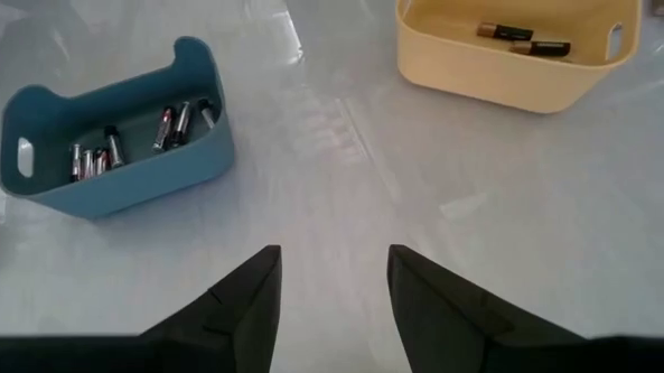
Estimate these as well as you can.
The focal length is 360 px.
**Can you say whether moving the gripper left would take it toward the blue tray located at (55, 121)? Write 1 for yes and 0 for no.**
1

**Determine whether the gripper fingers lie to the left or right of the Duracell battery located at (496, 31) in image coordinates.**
Left.

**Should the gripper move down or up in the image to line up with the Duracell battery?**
Up.

